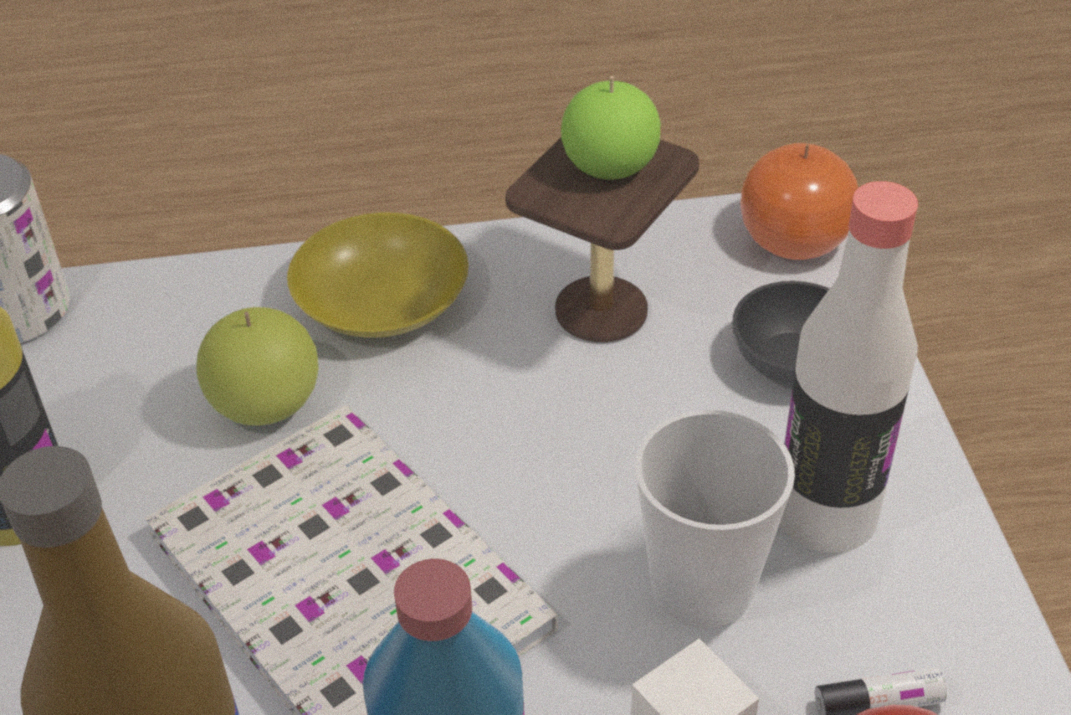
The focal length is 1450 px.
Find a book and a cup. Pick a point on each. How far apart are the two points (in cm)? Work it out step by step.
Book: pixel (329, 559), depth ≈ 81.1 cm
Cup: pixel (713, 490), depth ≈ 80.0 cm
Difference across the image ≈ 21.8 cm
Depth difference = 81.1 - 80.0 = 1.1 cm
Straight-line distance = √(difference across the image² + depth difference²) = √(21.8² + 1.1²) = 21.8 cm
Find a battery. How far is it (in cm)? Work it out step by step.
Pixel: (882, 691)
Opposite edges: (815, 704), (945, 684)
Span in pixels = √((945 - 815)² + (704 - 684)²) = 132 px
True span ≈ 6.8 cm
Depth = focal length · true span / span in pixels = 1450 · 6.8 / 132 = 74.7 cm
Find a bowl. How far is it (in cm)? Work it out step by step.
Pixel: (377, 274)
Opposite edges: (287, 275), (467, 275)
Span in pixels = 467 - 287 = 180 px
True span ≈ 12.0 cm
Depth = focal length · true span / span in pixels = 1450 · 12.0 / 180 = 96.7 cm
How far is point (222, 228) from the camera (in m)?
2.062
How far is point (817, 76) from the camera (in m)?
2.304
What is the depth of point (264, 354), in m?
0.862
